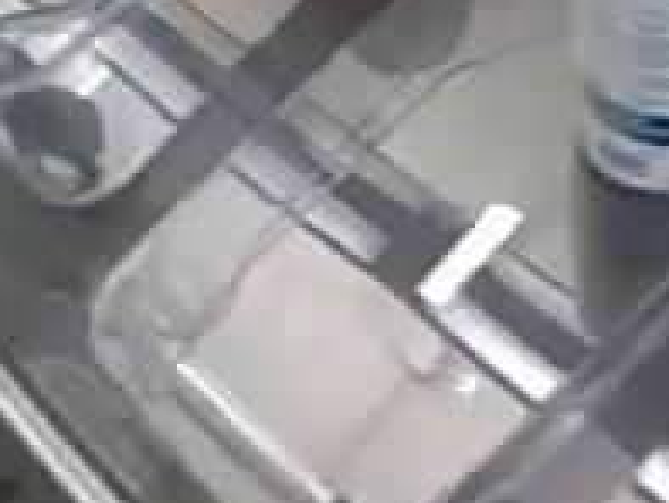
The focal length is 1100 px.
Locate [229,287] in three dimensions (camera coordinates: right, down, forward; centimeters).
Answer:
(-3.5, 1.2, 36.7)

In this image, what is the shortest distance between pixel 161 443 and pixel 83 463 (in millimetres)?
103

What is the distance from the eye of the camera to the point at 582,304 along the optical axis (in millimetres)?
338

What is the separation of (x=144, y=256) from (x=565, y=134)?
5.77 inches

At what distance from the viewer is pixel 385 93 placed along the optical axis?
1.261 feet

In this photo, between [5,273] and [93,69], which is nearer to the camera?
[5,273]

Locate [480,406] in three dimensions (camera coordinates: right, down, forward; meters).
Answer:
(0.044, 0.047, 0.332)

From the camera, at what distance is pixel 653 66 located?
0.278 m

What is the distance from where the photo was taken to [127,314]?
1.216 feet

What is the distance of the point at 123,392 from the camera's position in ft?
1.180

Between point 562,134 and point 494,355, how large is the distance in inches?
3.07

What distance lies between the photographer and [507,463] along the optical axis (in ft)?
0.781

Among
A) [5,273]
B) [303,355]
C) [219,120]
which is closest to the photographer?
[5,273]

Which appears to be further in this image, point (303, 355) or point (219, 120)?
point (219, 120)

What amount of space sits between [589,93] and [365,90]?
96 mm

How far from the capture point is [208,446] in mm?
347

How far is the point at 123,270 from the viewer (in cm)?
37.7

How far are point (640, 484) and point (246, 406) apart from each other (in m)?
0.123

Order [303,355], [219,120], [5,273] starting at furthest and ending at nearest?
[219,120] > [303,355] > [5,273]

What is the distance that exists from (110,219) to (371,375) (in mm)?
111

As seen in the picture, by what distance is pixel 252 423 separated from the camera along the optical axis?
34.6cm

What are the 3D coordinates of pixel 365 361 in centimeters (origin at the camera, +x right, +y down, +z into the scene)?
(0.9, 3.5, 34.6)
